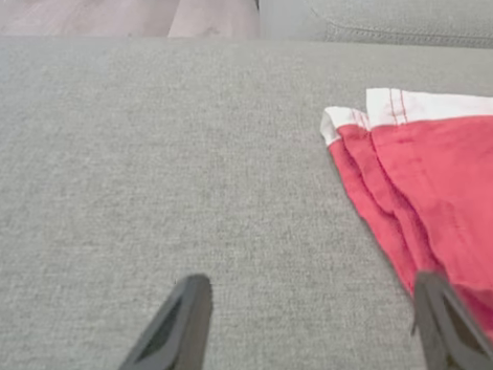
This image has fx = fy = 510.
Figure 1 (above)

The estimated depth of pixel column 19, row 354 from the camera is 5.8 inches.
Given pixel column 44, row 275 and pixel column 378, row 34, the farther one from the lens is pixel column 378, row 34.
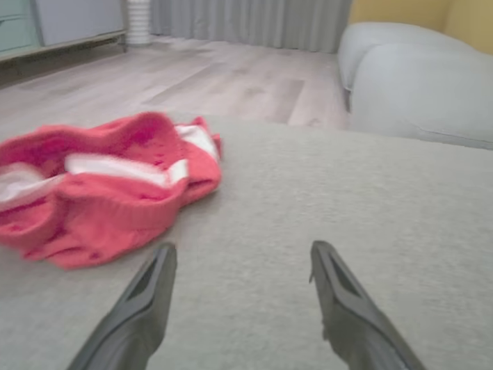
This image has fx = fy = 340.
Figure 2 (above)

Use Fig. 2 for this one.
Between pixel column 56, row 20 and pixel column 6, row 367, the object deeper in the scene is pixel column 56, row 20.
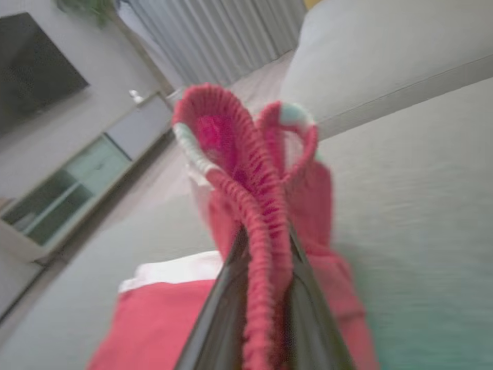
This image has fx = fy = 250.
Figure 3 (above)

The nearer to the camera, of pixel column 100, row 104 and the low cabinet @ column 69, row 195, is the low cabinet @ column 69, row 195.
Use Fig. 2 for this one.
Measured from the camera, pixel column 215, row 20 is 141.8 inches away.
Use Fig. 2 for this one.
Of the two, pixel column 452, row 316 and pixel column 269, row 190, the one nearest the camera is pixel column 452, row 316.
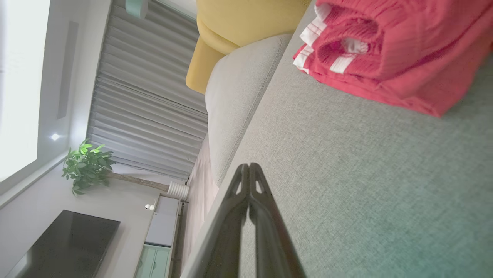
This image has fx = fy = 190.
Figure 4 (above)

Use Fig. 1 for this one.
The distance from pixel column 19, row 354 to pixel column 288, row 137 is 5.7 inches.
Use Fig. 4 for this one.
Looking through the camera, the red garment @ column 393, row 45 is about 3.5 inches away.
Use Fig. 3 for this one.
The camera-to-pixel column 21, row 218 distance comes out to 66.3 inches.
